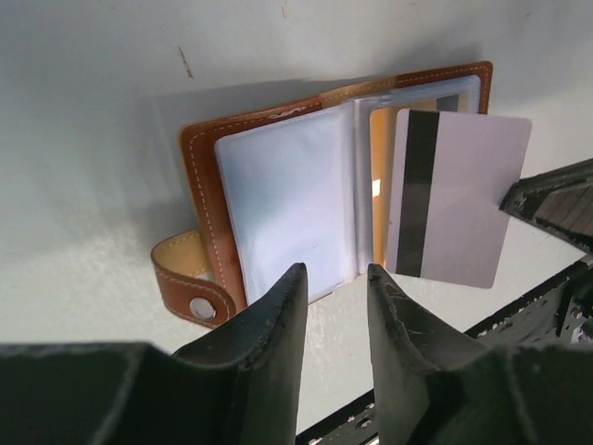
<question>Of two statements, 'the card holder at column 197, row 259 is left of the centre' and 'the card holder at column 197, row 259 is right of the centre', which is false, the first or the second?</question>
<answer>The second.</answer>
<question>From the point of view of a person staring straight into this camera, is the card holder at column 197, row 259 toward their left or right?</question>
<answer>Right.</answer>
